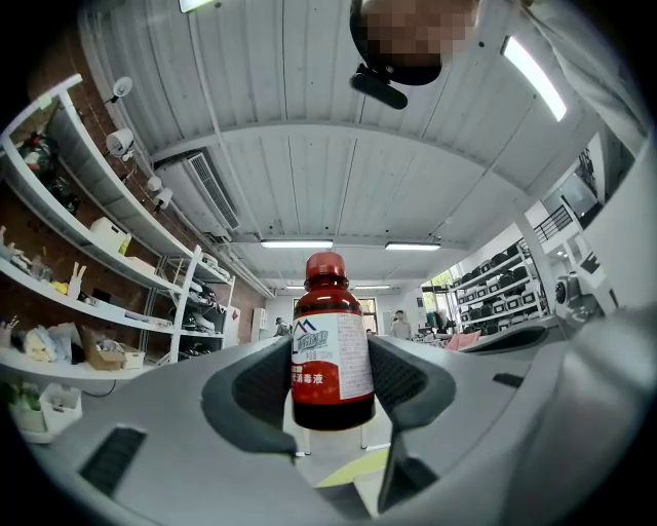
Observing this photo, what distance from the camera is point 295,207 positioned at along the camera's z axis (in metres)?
2.174

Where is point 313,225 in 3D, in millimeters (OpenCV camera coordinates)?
(-289, -630, 2566)

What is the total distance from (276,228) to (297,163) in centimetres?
126.7

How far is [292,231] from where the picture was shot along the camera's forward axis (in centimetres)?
268.4

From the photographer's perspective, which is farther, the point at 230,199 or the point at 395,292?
the point at 395,292

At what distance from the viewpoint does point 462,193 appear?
6.009ft

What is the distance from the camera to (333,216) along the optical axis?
2381 mm

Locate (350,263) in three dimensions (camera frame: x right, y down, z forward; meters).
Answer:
(0.498, 0.019, 3.866)

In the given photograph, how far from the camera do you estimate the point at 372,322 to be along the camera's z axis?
4.867m

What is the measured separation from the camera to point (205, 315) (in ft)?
6.222

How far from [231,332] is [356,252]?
9.239 feet

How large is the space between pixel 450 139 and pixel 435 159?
300 mm

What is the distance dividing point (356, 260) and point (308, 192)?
2168 mm

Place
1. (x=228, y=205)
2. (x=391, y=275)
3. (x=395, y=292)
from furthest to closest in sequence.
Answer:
1. (x=395, y=292)
2. (x=391, y=275)
3. (x=228, y=205)

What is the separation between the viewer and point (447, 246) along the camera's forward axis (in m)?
2.980

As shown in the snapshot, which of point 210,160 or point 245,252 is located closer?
point 210,160

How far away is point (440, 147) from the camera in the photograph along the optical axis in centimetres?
118.4

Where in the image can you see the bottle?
(332,345)
